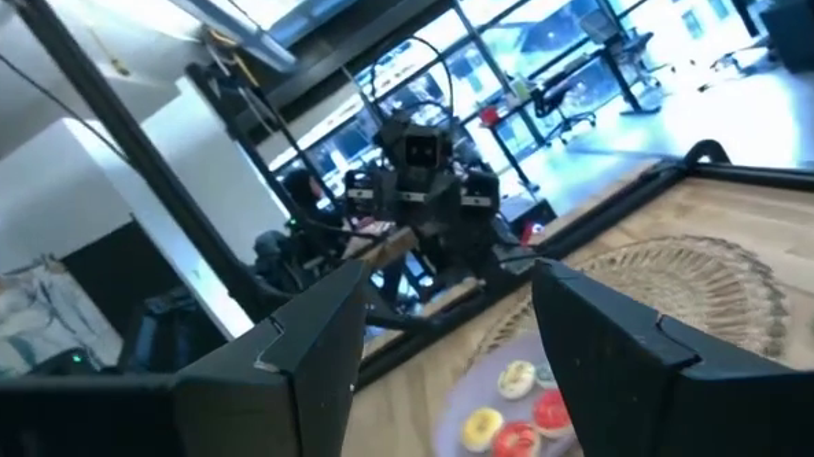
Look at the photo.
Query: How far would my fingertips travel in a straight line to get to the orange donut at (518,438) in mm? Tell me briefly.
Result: My estimate: 381 mm.
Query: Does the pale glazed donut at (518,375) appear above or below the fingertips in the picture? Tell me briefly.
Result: In the picture, the pale glazed donut at (518,375) is below the fingertips.
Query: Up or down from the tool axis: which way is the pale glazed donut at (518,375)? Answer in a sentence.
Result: Move the gripper down.
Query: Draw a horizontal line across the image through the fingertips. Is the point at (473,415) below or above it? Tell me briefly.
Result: In the image, the point at (473,415) is below the fingertips.
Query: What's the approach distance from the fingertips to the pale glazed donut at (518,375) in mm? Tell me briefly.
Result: Around 310 mm to go.
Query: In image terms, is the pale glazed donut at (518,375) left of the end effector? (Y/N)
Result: N
